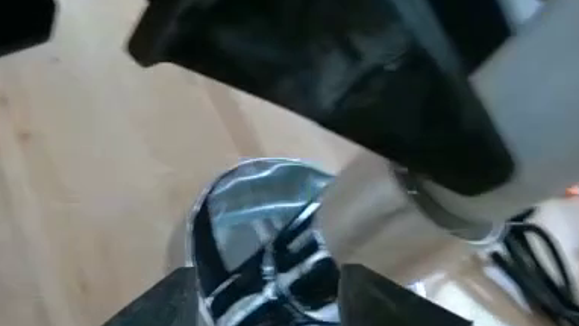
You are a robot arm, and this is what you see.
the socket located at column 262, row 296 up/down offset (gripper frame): down 0.03 m
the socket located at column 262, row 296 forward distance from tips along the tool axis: 0.05 m
